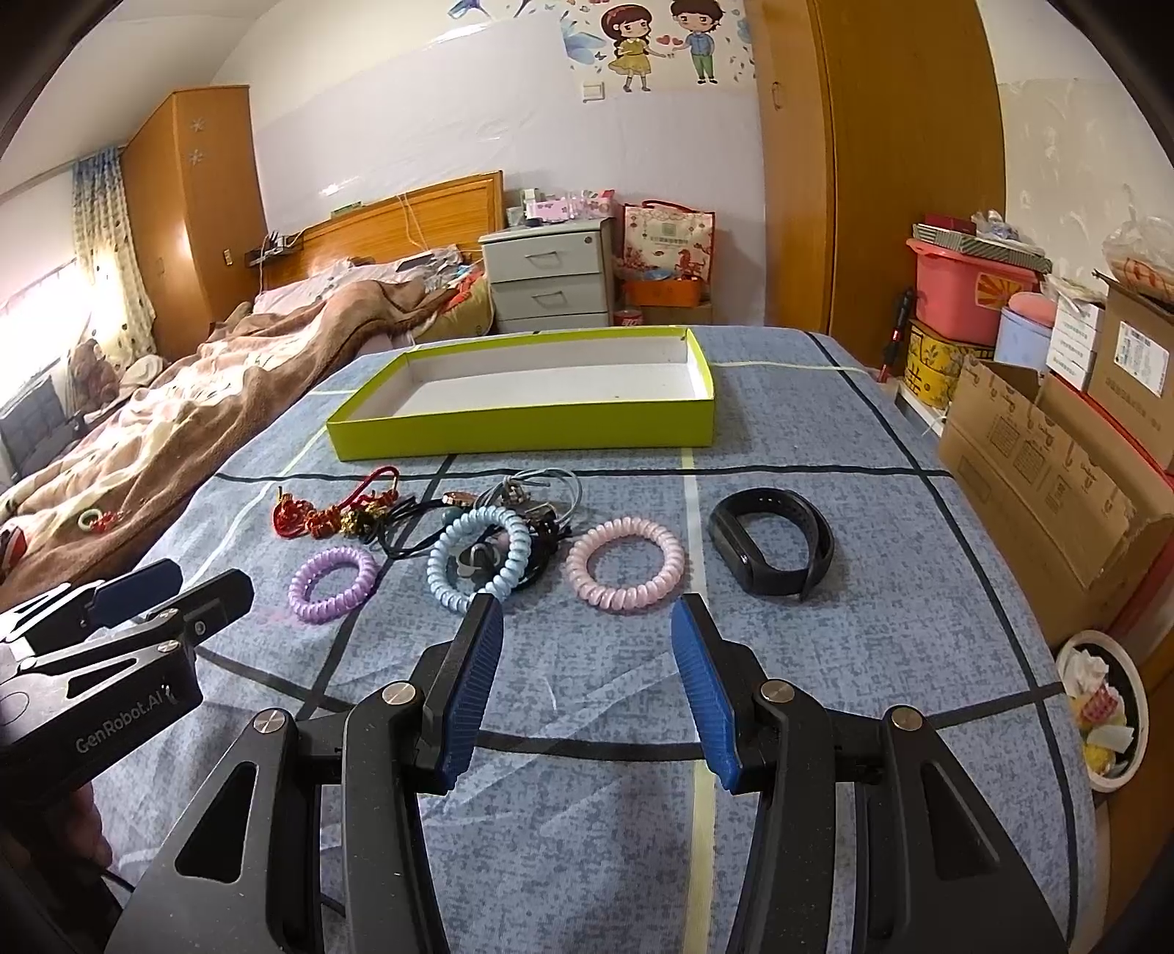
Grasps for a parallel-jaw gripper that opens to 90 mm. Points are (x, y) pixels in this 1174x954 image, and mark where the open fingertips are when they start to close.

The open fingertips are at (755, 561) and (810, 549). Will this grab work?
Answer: No

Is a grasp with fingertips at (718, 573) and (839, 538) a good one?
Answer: Yes

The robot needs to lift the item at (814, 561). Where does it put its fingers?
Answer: [[687, 520], [851, 560]]

